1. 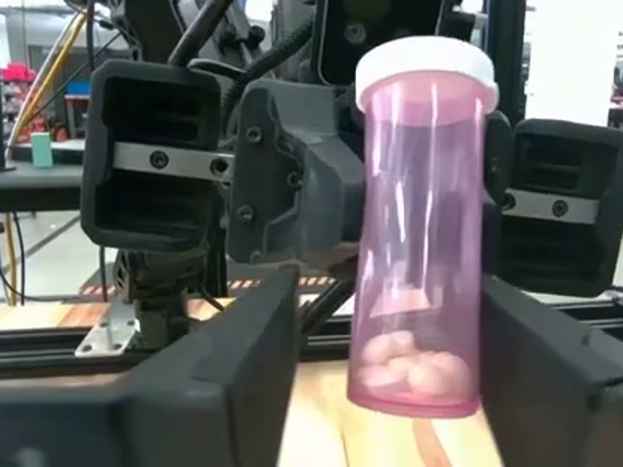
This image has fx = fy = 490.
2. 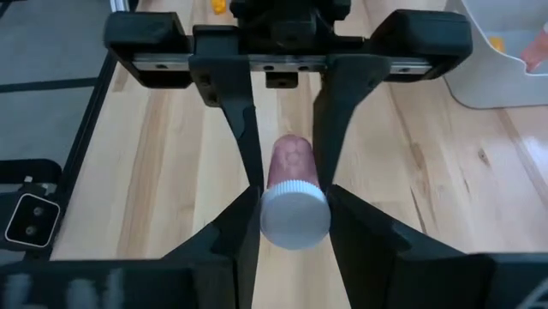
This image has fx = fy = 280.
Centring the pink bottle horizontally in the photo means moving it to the left.
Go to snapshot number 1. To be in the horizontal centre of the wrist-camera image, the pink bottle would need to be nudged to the left.
